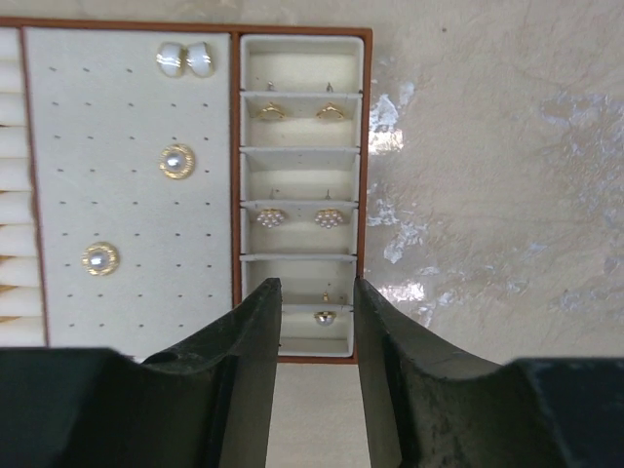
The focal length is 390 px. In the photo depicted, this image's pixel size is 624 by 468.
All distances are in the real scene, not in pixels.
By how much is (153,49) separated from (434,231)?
0.159 m

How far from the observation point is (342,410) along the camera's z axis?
217 millimetres

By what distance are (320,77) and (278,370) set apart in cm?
15.3

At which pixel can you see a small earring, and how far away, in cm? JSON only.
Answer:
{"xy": [325, 317], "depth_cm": 19.2}

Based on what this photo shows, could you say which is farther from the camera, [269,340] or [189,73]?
[189,73]

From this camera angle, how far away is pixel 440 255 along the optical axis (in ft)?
0.675

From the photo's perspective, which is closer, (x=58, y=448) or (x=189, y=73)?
(x=58, y=448)

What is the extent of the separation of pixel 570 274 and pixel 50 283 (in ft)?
0.876

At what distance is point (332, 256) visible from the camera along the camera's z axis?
0.185m

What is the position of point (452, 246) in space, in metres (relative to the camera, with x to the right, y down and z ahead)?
(0.071, 0.003, 0.205)

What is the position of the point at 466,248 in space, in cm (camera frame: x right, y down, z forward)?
(7.9, 0.4, 20.6)

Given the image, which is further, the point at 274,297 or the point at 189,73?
the point at 189,73

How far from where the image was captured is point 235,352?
7.7cm

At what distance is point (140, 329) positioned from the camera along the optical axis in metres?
0.182

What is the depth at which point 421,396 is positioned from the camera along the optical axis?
5.3cm

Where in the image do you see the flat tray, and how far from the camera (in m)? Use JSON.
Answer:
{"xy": [136, 244], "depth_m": 0.176}

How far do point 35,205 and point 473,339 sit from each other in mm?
231

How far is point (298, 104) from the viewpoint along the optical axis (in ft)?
0.575

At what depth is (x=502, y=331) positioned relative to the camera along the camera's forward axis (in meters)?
0.213
